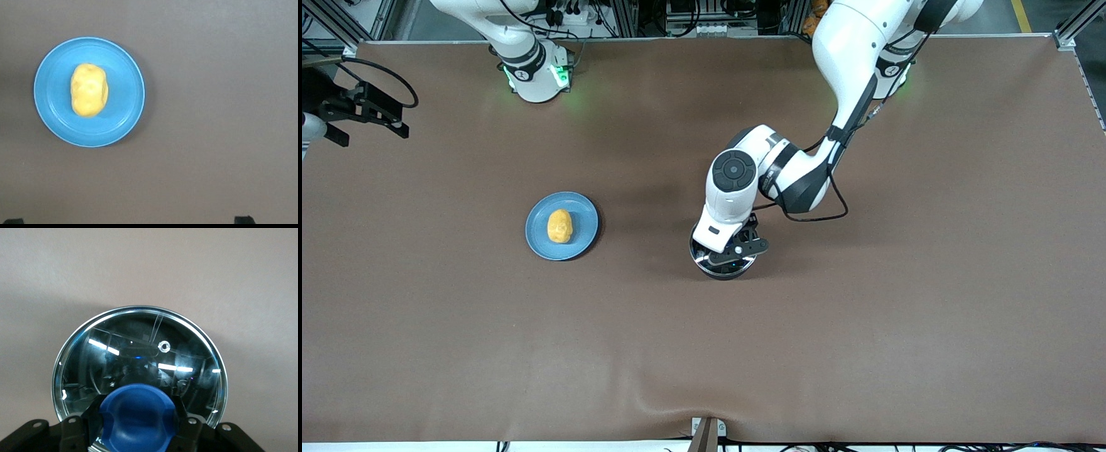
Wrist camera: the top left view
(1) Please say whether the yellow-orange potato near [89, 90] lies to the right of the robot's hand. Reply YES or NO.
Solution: NO.
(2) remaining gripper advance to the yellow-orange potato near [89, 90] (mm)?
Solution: About 435 millimetres.
